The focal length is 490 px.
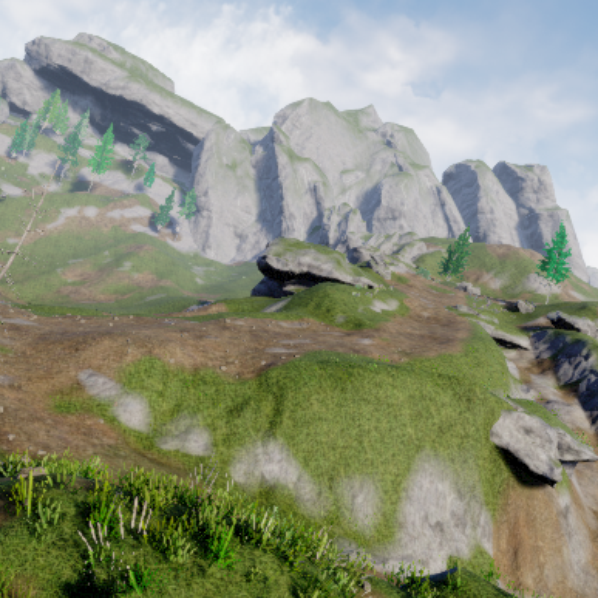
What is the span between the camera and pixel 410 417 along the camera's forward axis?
81.6 feet

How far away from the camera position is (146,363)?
79.3 feet

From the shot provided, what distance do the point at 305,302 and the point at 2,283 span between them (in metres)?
53.1

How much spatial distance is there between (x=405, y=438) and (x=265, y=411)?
6.57 m

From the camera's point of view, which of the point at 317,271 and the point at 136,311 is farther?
the point at 136,311

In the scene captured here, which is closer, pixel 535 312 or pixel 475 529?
pixel 475 529

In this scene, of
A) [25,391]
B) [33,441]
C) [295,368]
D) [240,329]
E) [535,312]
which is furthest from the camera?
[535,312]

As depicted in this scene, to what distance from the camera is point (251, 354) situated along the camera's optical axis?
92.7ft

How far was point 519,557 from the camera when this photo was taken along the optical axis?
24.0 m

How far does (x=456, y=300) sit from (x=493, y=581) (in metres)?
38.8

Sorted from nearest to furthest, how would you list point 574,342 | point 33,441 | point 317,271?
1. point 33,441
2. point 574,342
3. point 317,271

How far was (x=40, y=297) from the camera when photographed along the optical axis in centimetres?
7271

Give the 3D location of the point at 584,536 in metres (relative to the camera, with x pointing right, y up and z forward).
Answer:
(13.01, -10.60, 25.74)

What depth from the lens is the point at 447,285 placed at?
70.6 m

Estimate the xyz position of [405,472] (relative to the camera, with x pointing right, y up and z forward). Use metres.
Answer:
(4.59, -7.37, 23.68)

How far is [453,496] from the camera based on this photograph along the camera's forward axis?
2407cm

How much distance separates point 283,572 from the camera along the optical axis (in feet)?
34.7

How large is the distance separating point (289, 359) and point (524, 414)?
1164 centimetres

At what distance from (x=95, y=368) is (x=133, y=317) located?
10.6m

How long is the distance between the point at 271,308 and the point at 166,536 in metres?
35.7

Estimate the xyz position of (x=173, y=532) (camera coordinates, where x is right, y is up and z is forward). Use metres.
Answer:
(-2.28, -4.07, 9.45)

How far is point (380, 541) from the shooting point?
71.3 ft

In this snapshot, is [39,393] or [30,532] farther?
[39,393]
